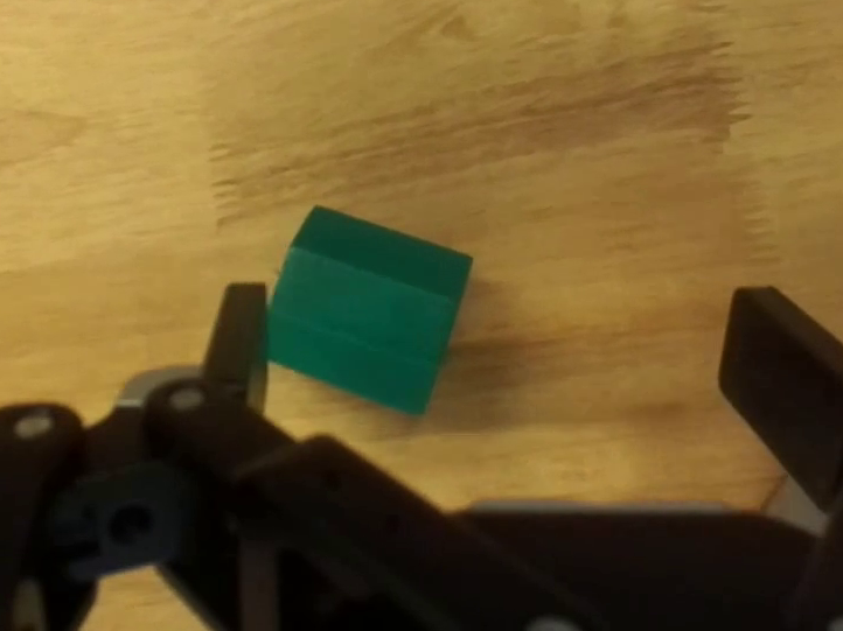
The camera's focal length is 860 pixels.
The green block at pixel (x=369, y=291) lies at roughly 179 millimetres from the camera.
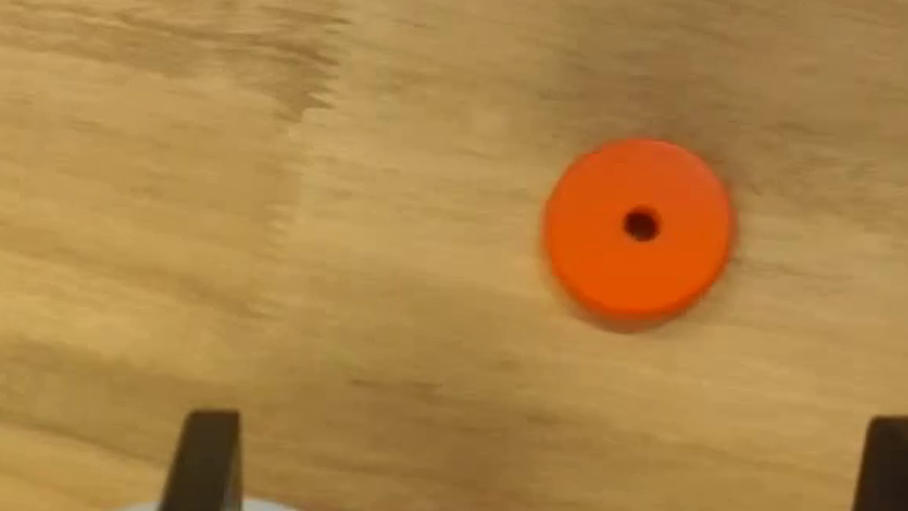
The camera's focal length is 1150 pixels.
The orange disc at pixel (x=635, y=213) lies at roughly 235 millimetres from the camera.
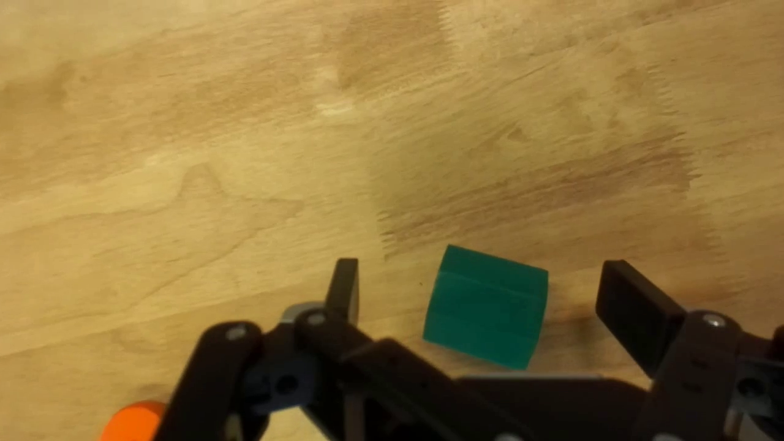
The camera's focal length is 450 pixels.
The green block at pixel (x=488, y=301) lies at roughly 154 millimetres from the camera.
